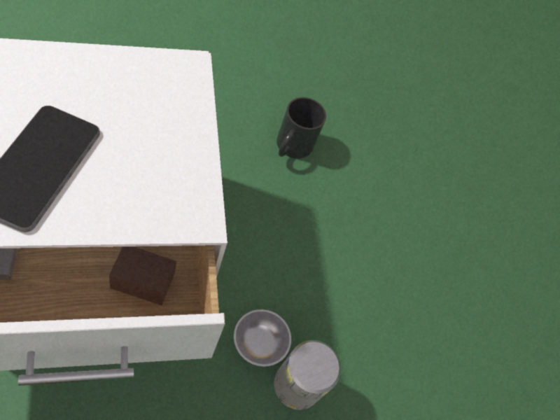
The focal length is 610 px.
### Depth order question: does the phone @ 41,164 come after the can @ 307,374 going away from the camera? Answer yes or no.
No

### In this photo, does the spot at pixel 304,229 lie less than 70 cm from the point the shot was taken from? Answer yes or no.
No

### Report the depth value at the block @ 142,274. Round it.
75 cm

### How far is it from the block @ 142,274 over to the phone @ 41,164? Round it.
18 cm

### The spot at pixel 1,253 and the spot at pixel 353,245: which of them is farther from the lens?
The spot at pixel 353,245

### How far from the camera would you say the bowl @ 262,337 is? Round it.
94 cm

### What's the camera depth reading for the spot at pixel 427,120? Round it.
125 cm

